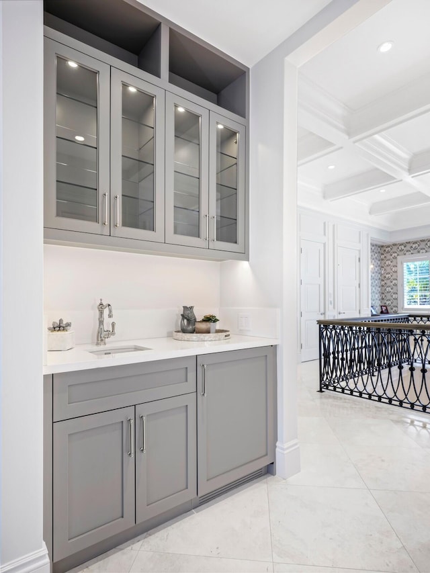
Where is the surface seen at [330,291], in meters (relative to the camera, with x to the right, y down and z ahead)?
(2.17, 0.09, 6.29)

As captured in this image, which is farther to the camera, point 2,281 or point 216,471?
point 216,471

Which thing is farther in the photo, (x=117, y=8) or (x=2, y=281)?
(x=117, y=8)

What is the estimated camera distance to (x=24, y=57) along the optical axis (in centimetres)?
129

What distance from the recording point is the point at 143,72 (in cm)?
185

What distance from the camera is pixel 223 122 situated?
7.36 ft

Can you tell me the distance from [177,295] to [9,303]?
4.17ft

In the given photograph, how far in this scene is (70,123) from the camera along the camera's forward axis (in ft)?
5.38

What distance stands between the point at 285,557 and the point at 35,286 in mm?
1576

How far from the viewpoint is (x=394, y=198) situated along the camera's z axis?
657 centimetres

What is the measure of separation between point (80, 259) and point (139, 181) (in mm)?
582

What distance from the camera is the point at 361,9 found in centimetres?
176

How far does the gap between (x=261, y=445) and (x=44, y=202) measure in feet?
6.01

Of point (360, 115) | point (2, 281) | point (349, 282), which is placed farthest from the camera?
point (349, 282)

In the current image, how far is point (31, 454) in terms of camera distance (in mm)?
1265

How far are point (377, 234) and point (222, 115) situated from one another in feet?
21.3

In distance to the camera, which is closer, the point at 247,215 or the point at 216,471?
the point at 216,471

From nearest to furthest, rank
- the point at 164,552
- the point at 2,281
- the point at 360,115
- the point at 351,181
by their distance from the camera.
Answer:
1. the point at 2,281
2. the point at 164,552
3. the point at 360,115
4. the point at 351,181

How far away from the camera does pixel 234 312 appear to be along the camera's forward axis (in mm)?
2480

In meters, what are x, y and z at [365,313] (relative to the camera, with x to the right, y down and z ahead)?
(3.17, 0.57, 7.03)

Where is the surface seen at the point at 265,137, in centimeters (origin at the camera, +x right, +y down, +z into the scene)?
(34, -102, 229)

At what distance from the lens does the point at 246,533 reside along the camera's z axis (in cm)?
162

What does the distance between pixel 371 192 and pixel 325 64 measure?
389 cm
